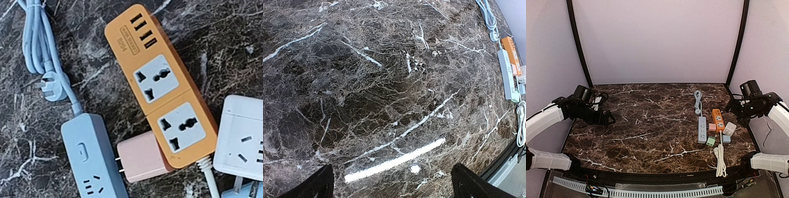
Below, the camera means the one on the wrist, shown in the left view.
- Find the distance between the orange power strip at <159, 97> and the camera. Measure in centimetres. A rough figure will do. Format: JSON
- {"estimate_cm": 23}
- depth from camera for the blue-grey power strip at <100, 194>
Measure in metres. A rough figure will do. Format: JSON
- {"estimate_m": 0.25}
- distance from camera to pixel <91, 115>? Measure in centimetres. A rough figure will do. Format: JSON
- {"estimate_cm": 27}
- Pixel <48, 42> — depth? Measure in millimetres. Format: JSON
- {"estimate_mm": 305}
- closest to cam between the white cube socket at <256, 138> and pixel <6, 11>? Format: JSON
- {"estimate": "white cube socket at <256, 138>"}
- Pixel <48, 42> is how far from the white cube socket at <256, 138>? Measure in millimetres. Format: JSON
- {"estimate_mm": 251}
